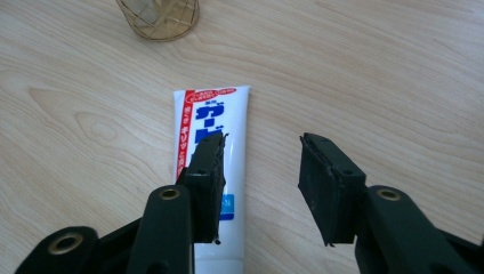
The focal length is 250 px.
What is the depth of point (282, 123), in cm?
19.3
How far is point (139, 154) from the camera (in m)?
0.185
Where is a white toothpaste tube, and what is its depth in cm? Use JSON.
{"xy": [210, 110], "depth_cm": 17.6}
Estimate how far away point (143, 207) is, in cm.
16.7
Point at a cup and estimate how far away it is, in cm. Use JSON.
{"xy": [162, 19], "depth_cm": 22.3}
